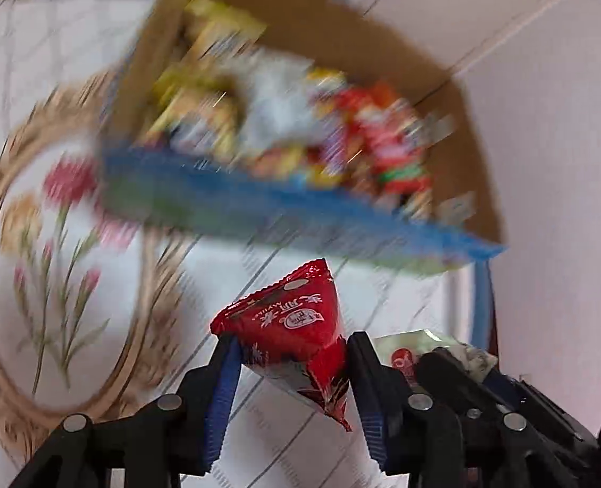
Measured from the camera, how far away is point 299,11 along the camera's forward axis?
23.2 centimetres

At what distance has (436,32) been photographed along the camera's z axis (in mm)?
1378

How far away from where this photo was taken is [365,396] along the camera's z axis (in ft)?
0.279

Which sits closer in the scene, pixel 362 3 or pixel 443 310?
pixel 443 310

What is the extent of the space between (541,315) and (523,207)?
1.792ft

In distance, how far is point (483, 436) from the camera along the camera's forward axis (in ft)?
0.199

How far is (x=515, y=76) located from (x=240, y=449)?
2010 millimetres

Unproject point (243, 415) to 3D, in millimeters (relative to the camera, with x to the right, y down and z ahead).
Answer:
(-41, 125, 213)

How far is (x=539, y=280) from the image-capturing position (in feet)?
4.078

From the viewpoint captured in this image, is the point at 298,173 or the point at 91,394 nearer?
the point at 91,394

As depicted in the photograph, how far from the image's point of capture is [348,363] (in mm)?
104

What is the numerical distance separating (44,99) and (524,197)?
1.802 meters

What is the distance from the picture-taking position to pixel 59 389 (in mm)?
159

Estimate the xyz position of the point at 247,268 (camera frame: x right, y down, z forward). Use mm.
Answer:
(-40, 18, 240)

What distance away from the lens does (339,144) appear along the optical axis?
276 millimetres

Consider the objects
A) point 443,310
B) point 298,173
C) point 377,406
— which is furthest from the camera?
point 443,310

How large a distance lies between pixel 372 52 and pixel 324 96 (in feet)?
0.232

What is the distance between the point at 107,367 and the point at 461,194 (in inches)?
14.22

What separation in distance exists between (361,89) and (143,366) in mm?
324

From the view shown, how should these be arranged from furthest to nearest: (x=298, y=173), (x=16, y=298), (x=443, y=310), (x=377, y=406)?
(x=443, y=310)
(x=298, y=173)
(x=16, y=298)
(x=377, y=406)

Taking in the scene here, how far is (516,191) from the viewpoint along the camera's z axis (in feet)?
4.693

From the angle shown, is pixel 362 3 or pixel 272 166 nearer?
pixel 272 166

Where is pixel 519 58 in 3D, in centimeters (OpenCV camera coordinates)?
(122.6, -103.4, 129.3)
